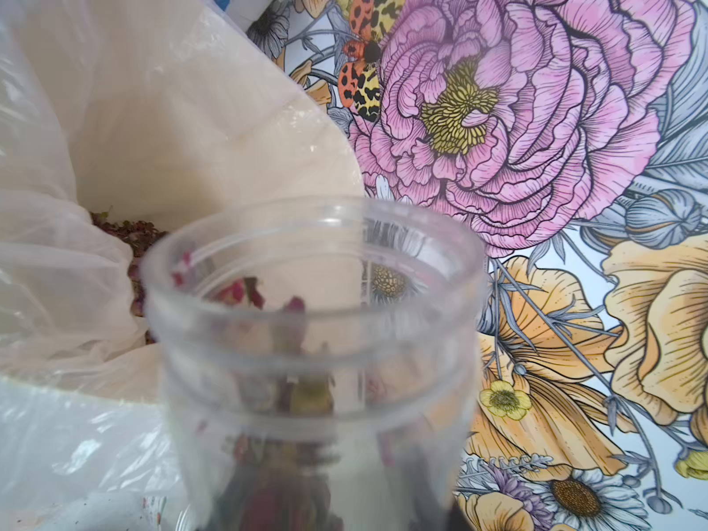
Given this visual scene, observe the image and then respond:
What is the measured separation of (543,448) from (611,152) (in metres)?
0.365

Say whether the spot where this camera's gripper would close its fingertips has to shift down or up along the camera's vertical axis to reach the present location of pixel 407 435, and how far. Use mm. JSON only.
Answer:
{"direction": "down", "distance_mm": 53}

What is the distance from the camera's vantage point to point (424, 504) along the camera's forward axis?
0.226 feet

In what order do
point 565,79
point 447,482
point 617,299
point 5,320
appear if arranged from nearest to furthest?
1. point 5,320
2. point 447,482
3. point 565,79
4. point 617,299

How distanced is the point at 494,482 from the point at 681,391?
285 millimetres

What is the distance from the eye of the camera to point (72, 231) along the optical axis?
0.114 meters

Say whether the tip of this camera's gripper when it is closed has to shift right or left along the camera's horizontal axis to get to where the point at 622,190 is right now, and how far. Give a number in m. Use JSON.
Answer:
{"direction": "right", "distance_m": 0.275}

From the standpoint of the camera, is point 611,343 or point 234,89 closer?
point 234,89

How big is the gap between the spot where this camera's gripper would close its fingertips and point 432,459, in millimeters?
177

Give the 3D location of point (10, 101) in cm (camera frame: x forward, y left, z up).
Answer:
(10.0, 12.5, 5.6)

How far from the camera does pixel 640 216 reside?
32.2 cm

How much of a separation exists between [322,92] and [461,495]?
69.7cm

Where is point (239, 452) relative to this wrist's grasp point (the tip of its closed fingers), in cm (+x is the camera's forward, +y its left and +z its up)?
(6.4, 5.7, -4.3)

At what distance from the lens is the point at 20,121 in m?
0.102

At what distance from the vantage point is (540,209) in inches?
14.47

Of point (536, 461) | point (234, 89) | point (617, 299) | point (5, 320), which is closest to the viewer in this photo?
point (5, 320)

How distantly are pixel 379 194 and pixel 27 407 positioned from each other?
44.5cm

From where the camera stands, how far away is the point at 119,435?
0.347 feet

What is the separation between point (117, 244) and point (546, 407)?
0.506m

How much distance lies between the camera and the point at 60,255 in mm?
107

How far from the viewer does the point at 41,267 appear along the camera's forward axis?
0.333 feet

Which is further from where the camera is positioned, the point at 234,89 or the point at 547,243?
the point at 547,243

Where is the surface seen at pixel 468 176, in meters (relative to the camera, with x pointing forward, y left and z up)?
(0.401, -0.146, 0.106)

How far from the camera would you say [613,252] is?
341mm

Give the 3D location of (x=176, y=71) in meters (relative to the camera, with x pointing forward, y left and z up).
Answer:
(0.184, 0.113, 0.114)

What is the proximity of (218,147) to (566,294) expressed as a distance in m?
0.408
